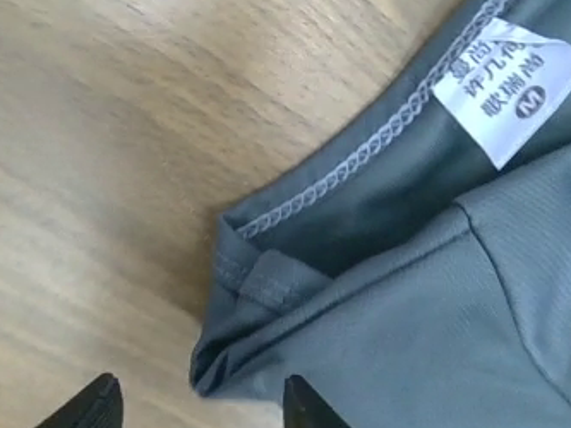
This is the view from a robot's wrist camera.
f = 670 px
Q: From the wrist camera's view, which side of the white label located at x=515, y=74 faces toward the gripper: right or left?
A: Left.
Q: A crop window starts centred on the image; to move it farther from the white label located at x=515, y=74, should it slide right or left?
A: Left.
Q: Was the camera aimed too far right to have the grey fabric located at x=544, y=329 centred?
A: No.
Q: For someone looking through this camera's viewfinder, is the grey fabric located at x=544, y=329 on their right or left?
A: Right.
